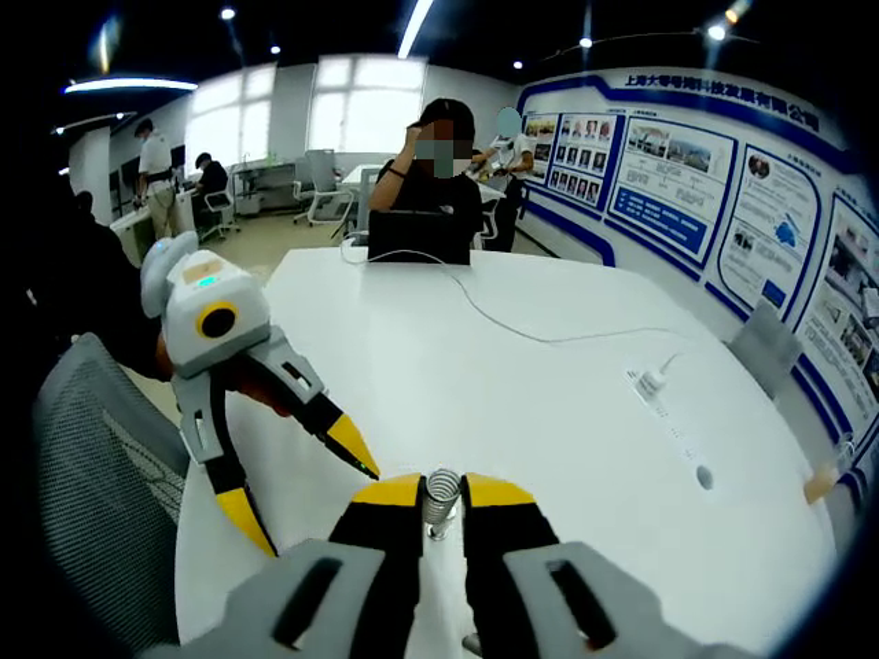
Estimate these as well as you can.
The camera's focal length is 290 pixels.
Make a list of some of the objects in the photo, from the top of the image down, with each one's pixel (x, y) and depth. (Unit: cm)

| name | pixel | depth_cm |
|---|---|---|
| black cap | [455, 110] | 63.5 |
| blue white wall poster | [540, 131] | 306.7 |
| blue white wall poster | [581, 158] | 246.1 |
| gray mesh chair | [320, 164] | 193.7 |
| gray mesh chair | [368, 179] | 114.4 |
| gray mesh chair | [220, 203] | 256.9 |
| black laptop | [394, 235] | 55.6 |
| white plug | [651, 382] | 33.4 |

